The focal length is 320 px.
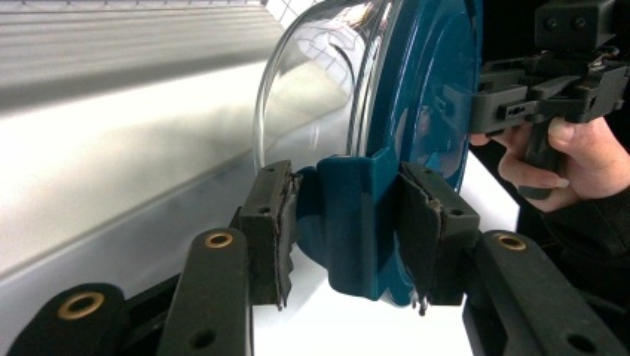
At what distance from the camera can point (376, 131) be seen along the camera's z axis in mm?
101

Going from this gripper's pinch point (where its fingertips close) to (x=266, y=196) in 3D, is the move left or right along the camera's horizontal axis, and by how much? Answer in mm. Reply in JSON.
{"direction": "left", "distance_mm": 22}

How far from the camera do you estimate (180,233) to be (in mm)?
194

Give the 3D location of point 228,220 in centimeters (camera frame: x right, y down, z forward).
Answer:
(-5.8, 2.8, 21.6)

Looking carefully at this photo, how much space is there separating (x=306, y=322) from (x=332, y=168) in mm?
147

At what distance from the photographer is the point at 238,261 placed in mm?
63

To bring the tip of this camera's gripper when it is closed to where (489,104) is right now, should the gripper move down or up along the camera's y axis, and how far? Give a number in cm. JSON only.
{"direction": "up", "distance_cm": 4.9}

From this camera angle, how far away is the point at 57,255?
15.4 cm

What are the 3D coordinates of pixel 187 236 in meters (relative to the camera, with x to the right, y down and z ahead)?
(-0.077, 0.035, 0.196)

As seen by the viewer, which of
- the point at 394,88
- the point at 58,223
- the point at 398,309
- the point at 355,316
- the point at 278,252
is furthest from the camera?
the point at 398,309

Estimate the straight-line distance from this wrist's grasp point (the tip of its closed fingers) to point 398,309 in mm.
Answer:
177

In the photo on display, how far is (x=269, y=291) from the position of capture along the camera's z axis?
0.258ft

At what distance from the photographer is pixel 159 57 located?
0.243 m

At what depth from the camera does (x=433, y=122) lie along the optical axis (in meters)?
0.161

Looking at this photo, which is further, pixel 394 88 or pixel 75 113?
pixel 75 113

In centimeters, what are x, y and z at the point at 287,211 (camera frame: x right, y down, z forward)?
(-0.7, 0.9, 8.4)

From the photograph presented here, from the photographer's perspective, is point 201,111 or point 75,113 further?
point 201,111

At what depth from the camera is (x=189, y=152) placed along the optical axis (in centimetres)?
21.2

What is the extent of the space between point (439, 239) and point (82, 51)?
245 mm

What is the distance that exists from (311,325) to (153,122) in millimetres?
166

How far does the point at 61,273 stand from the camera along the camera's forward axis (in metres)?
0.153

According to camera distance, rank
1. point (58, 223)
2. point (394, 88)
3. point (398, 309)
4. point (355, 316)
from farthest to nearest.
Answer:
point (398, 309) > point (355, 316) > point (58, 223) > point (394, 88)

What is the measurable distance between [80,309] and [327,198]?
0.064m

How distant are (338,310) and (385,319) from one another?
0.043m

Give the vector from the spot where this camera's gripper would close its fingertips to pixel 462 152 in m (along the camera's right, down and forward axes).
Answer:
(0.079, -0.023, 0.079)

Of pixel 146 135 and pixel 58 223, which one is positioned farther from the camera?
pixel 146 135

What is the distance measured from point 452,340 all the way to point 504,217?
246 mm
